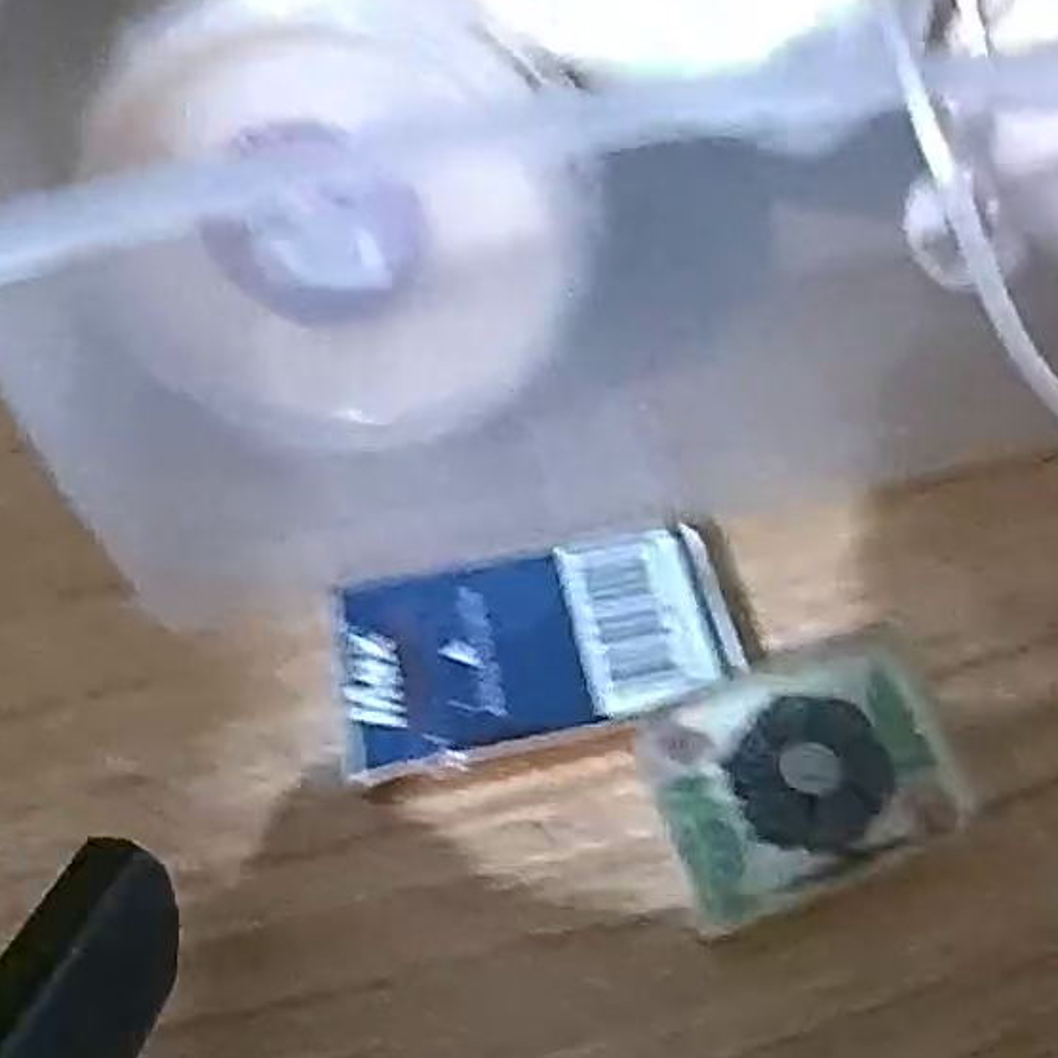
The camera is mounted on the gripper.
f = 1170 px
What's the real length of the blue box, longest dimension (millimetres)? Digits only.
Answer:
52
Estimate the true distance between the blue box near (531, 659) and the small green-and-black card near (805, 783). In millimetres, please. Digits only.
Answer:
36
